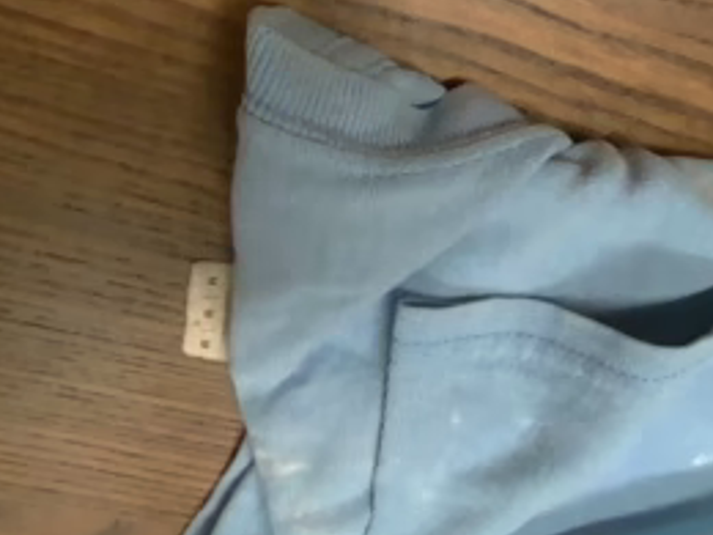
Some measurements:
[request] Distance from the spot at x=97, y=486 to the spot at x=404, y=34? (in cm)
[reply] Close to 14.2 centimetres.
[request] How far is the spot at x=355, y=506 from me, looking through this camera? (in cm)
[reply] Roughly 23.3 centimetres.
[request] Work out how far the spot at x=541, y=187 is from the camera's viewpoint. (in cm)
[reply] Somewhere near 20.9 centimetres.
